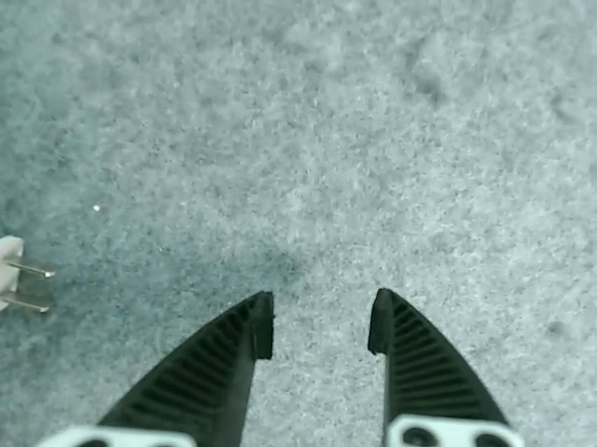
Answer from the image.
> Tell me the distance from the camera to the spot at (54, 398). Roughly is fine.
0.14 meters
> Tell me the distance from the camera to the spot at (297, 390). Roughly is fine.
0.16 meters
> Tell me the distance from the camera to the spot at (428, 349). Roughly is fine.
0.10 meters
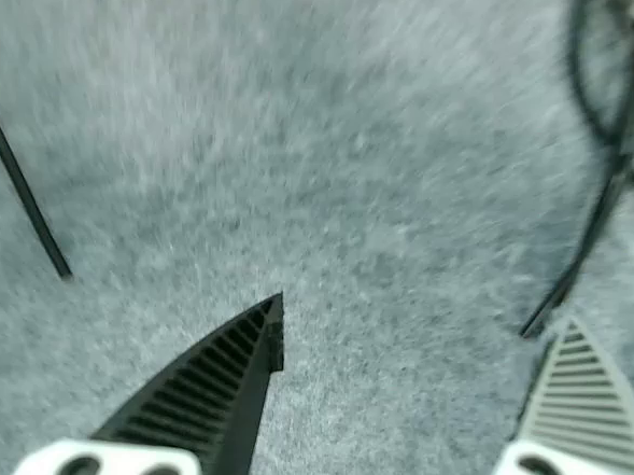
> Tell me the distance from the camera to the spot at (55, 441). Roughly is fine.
0.22 meters
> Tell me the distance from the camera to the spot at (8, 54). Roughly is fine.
0.22 meters
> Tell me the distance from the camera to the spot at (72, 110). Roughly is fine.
0.21 meters
